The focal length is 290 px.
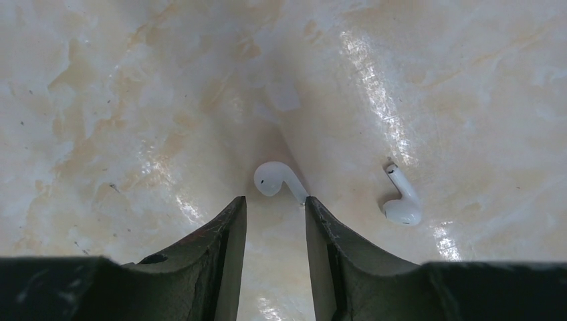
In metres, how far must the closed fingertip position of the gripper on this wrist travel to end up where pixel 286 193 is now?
0.008

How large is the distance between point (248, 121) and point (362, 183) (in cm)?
6.6

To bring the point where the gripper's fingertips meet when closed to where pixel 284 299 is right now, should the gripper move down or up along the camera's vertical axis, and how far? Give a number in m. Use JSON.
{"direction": "down", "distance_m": 0.065}

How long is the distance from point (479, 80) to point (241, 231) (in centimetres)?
12.5

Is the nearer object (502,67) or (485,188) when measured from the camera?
(502,67)

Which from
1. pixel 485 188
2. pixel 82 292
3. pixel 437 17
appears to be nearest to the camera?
pixel 82 292

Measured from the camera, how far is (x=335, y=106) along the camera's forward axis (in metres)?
0.136

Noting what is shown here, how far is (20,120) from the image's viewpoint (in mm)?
146

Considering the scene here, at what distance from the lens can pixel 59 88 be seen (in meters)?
0.139

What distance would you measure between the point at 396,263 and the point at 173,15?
12.9 cm

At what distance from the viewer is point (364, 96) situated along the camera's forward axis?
0.134 meters

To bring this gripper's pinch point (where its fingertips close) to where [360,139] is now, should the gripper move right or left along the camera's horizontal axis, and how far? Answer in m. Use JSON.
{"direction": "right", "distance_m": 0.041}

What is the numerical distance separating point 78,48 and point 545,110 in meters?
0.218

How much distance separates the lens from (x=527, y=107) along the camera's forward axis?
0.434 ft

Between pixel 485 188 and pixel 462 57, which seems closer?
pixel 462 57

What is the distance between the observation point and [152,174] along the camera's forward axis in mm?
153

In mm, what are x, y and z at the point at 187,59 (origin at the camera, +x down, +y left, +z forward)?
(-47, 44, 132)

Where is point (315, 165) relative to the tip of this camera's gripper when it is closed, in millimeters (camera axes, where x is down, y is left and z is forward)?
(-19, -20, -2)

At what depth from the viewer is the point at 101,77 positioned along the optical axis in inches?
5.36

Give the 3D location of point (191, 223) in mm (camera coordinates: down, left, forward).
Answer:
(34, 52, 163)

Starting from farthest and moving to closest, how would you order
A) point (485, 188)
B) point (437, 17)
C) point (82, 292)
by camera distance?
point (485, 188) → point (437, 17) → point (82, 292)

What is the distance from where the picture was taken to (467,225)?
156 mm

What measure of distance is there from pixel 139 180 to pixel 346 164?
0.110 m

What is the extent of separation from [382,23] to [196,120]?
9.5 centimetres

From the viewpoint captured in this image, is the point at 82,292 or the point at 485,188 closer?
the point at 82,292

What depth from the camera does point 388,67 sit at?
0.129 meters

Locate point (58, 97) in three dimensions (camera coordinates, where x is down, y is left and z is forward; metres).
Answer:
(-0.032, 0.111, 0.141)
